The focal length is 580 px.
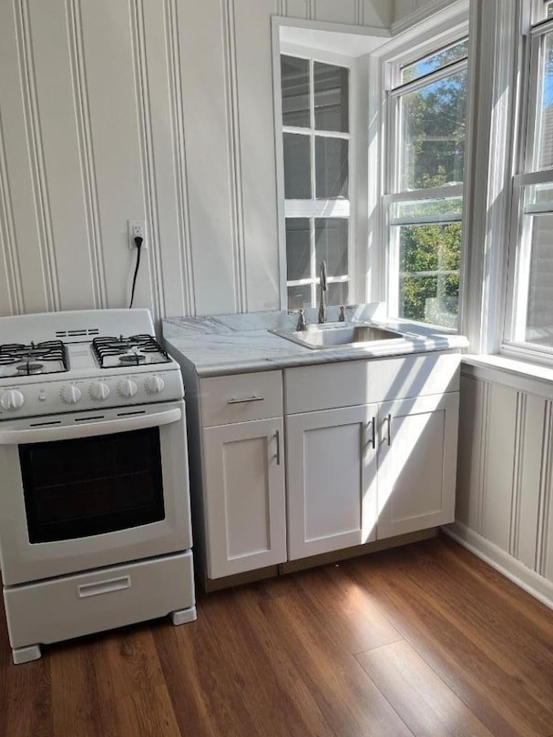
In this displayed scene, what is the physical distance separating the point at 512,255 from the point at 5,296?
6.50 feet

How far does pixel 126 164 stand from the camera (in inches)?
92.7

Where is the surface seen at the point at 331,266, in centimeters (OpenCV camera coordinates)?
(28, -52, 296)

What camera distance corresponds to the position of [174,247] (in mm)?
2477

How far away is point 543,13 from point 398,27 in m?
0.74

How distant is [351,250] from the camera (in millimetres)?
3001

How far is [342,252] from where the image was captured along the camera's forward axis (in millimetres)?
2985

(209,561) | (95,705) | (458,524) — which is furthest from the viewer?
(458,524)

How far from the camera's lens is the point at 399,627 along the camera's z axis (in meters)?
1.98

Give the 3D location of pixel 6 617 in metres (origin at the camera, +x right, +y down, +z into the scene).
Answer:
(-0.88, 0.81, 1.91)

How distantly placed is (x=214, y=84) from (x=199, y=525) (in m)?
1.80

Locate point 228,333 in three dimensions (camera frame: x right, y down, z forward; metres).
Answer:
(-0.21, -0.16, 2.58)

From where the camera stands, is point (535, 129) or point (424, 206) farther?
point (424, 206)

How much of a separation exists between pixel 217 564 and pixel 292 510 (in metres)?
0.33

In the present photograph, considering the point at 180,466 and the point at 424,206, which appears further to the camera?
the point at 424,206

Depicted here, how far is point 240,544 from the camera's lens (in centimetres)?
213

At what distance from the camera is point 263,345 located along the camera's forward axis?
231cm

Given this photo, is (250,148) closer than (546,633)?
No

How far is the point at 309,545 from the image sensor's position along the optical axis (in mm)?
2237

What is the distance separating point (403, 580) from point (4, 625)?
1.46m

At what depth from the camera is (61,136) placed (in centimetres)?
225

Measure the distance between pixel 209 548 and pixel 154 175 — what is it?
59.1 inches

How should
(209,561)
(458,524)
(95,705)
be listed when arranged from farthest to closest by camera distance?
(458,524) → (209,561) → (95,705)
